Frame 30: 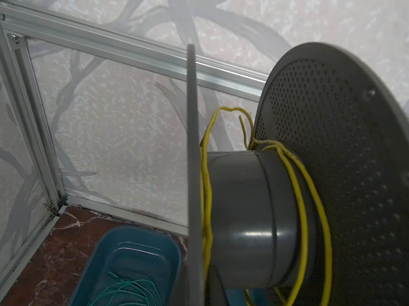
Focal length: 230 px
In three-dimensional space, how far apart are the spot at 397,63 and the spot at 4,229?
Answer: 0.709 m
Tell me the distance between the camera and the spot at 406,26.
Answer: 0.279 m
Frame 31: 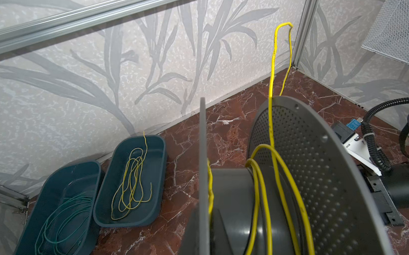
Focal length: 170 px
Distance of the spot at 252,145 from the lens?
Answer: 0.195 m
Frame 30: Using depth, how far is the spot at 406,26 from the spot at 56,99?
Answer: 0.531 m
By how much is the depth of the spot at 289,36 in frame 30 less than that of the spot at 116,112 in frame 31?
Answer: 0.254 m
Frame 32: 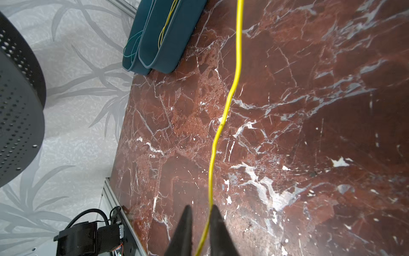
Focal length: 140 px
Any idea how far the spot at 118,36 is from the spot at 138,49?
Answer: 0.306 m
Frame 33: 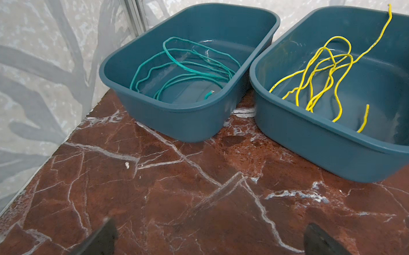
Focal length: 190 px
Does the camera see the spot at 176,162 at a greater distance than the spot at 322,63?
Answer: No
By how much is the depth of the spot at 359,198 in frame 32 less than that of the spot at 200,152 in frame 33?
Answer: 0.087 m
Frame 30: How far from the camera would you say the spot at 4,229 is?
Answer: 0.450 m
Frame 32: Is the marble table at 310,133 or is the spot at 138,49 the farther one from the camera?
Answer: The spot at 138,49
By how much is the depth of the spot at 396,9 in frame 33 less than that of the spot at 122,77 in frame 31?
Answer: 0.179 m
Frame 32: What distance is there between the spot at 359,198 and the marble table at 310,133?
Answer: 0.068 m
